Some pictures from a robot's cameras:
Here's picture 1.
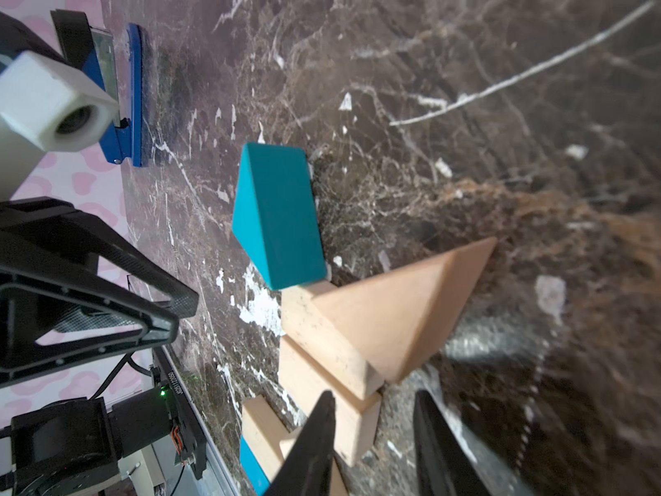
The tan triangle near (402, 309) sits 0.045 m from the gripper's fingertips.
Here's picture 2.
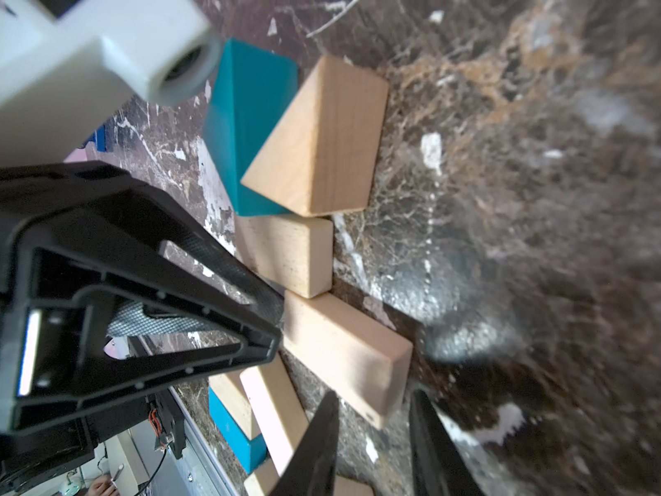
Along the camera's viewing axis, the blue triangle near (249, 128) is 0.105 m out.
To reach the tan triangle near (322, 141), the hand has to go left.
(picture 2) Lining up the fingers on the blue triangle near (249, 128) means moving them 0.047 m to the left and 0.079 m up.
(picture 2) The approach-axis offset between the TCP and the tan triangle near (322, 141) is 0.020 m.
